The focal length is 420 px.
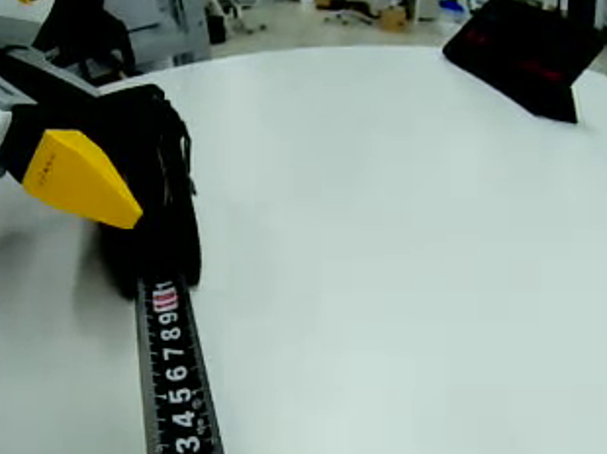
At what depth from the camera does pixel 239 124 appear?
1.176 ft

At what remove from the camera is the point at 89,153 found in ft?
0.483

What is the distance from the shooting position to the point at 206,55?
970 mm

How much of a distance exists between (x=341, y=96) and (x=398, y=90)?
0.227 feet

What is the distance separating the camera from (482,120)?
0.376m

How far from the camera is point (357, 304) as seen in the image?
188mm

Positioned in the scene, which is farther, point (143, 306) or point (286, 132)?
point (286, 132)

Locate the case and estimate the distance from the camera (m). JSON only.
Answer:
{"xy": [149, 190], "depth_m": 0.172}

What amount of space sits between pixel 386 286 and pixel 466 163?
15.7 centimetres

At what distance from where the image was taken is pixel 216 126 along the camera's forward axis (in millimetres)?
361

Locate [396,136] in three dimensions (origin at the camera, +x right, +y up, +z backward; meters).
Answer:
(0.079, 0.076, -0.336)

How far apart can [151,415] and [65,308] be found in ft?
0.297

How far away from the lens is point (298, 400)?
0.481 ft

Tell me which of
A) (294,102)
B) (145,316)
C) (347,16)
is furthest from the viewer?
(347,16)

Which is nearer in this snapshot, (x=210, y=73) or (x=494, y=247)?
(x=494, y=247)

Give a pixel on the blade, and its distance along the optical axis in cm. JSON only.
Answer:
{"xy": [175, 400], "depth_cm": 13.2}

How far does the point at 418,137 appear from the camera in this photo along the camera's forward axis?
33.5 centimetres

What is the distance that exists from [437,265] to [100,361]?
0.170 metres

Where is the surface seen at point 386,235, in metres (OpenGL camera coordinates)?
(0.047, -0.004, -0.231)
